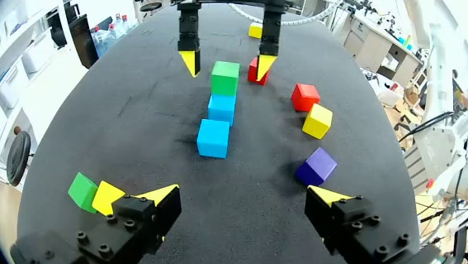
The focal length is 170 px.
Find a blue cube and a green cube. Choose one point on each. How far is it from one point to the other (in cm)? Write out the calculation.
Blue cube: pixel (213, 135), depth ~ 17.5 cm
Green cube: pixel (226, 71), depth ~ 19.3 cm
Difference in the image plane ~ 7.3 cm
Depth difference = 19.3 - 17.5 = 1.8 cm
Total distance = sqrt(difference in the image plane**2 + depth difference**2) = sqrt(7.3**2 + 1.8**2) = 7.5 cm
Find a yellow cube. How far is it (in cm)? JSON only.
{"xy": [318, 122], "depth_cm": 20.7}
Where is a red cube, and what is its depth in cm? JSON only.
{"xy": [304, 96], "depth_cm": 23.1}
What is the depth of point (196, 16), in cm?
16.8
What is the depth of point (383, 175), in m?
0.196
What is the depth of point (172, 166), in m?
0.178
